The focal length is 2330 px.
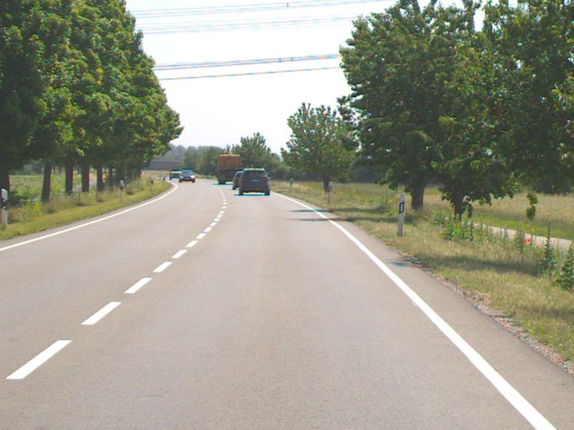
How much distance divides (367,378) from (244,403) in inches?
80.0

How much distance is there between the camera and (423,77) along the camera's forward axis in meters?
74.9

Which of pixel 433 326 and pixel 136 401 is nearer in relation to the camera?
pixel 136 401

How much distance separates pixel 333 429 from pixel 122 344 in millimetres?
6384

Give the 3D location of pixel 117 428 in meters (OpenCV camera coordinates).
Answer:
(-1.00, 1.25, 13.75)

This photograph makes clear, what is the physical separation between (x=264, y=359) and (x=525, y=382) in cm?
274

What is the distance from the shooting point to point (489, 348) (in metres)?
20.0

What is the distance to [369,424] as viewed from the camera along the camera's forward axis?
13.9 metres

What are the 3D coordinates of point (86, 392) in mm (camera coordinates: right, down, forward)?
(-1344, 1186, 15668)

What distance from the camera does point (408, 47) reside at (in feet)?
247

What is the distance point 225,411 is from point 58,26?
5268 centimetres

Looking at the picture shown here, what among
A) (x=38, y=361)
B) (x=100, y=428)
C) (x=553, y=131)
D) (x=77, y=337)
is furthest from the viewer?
(x=553, y=131)

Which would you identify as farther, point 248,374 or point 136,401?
point 248,374

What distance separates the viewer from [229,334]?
2118 cm

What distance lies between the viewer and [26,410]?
14.5 meters

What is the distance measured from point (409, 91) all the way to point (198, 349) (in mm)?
56299

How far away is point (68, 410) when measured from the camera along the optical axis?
14.6 m

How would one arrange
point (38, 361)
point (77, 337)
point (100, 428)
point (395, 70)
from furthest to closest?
point (395, 70) > point (77, 337) > point (38, 361) > point (100, 428)

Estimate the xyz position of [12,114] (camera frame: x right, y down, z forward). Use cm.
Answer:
(-778, -281, 6609)

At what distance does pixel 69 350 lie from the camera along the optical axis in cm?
1906

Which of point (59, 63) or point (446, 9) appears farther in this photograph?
point (446, 9)

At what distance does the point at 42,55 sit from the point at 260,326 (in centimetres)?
4434

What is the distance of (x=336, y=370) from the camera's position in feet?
57.8
